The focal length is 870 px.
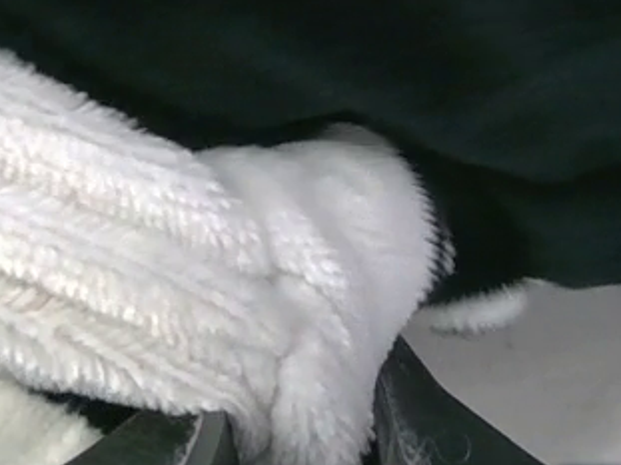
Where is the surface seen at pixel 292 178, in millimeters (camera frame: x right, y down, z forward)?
(-2, -7, 109)

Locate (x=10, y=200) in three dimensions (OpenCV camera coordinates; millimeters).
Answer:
(-33, -4, 97)

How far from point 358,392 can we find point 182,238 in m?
0.029

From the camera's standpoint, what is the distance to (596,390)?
27.9 cm

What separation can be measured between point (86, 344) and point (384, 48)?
5.2 cm

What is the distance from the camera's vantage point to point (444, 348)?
300mm

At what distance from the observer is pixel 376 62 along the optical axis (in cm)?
11.3

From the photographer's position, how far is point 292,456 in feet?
0.341

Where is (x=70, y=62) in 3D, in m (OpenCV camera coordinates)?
(-0.029, -0.021, 0.105)

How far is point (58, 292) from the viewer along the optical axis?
99 mm

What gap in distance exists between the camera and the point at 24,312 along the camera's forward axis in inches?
3.90

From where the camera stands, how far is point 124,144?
99 millimetres

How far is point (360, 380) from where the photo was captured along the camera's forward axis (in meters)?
0.108

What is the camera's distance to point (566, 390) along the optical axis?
282 millimetres
